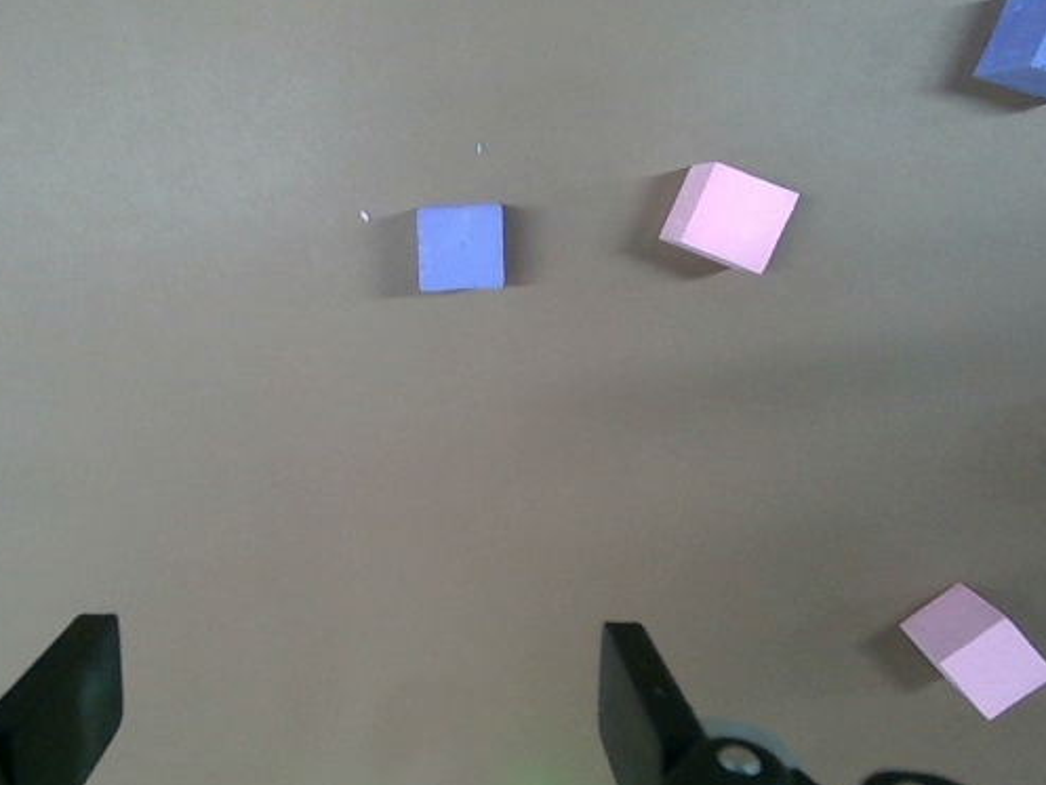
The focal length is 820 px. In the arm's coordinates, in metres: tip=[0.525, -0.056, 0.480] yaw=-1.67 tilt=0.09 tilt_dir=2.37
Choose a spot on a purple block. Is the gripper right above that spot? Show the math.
Purple block: pixel (457, 249)
Where the gripper would land: (434, 336)
Gap right in the picture ≈ 0.019 m
Gap up in the picture ≈ 0.070 m
Picture right, in the arm's axes = (cos(yaw), sin(yaw)) = (cos(-1.67), sin(-1.67)) = (-0.099, -0.995)
Picture up, in the arm's axes = (-sin(yaw), cos(yaw)) = (0.995, -0.099)
Move = gap right * picture right + gap up * picture up = 0.019 * (-0.099, -0.995) + 0.070 * (0.995, -0.099) = (0.068, -0.026) m
New position = tip + move = (0.525, -0.056) + (0.068, -0.026) = (0.593, -0.082) m
Length of the move = sqrt(0.068^2 + (-0.026)^2) = 0.073 m
Lined up (within 0.02 m)? 0.073 >= 0.02, so no
